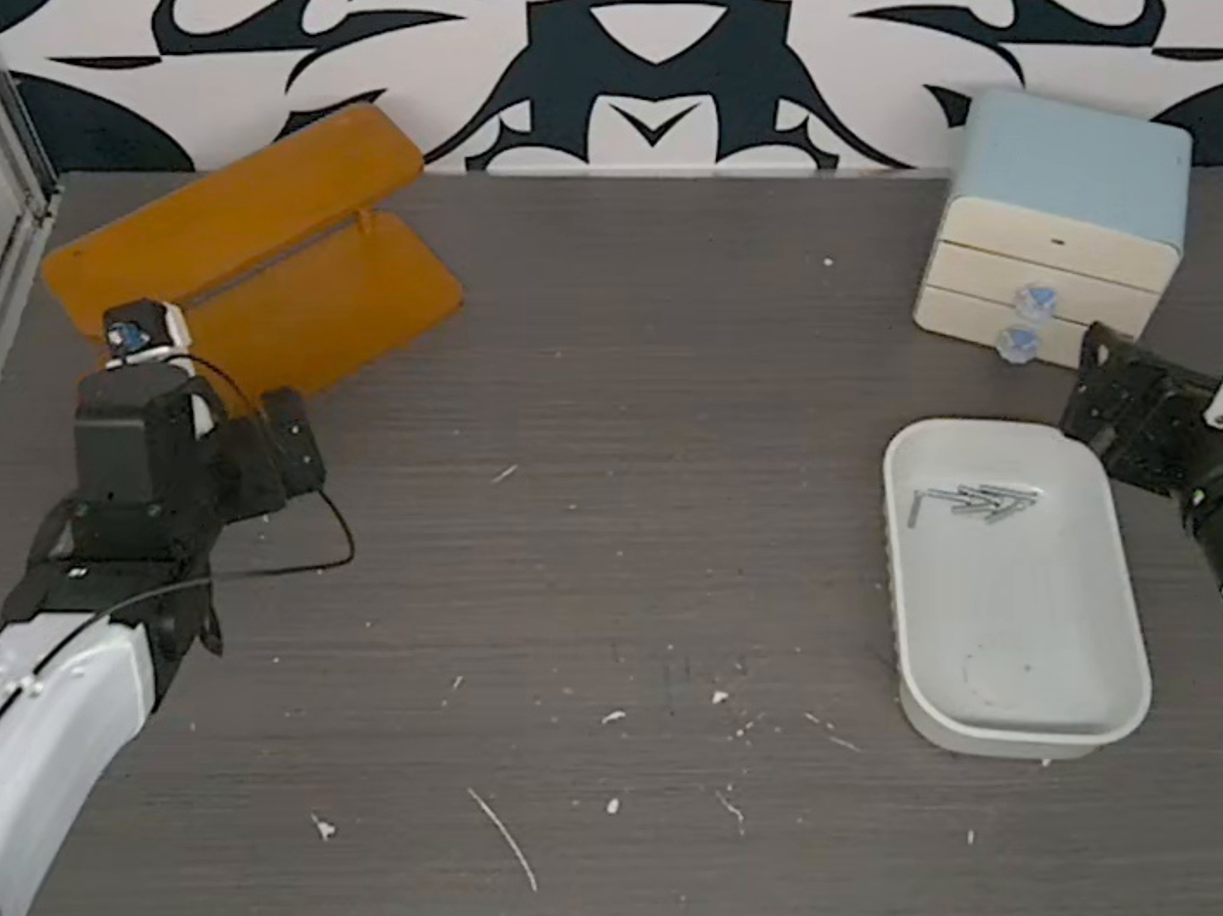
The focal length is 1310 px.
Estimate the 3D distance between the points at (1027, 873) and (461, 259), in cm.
64.8
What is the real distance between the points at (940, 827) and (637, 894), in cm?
20.4
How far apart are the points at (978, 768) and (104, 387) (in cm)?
61.0
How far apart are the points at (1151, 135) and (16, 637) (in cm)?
88.4
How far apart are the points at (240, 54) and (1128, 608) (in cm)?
83.9
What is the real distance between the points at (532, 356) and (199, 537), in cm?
43.2
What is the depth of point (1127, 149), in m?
1.035
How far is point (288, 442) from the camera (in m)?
0.806
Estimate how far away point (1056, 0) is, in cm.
112.9
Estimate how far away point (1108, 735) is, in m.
0.825
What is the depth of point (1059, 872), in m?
0.842
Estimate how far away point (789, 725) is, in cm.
89.8
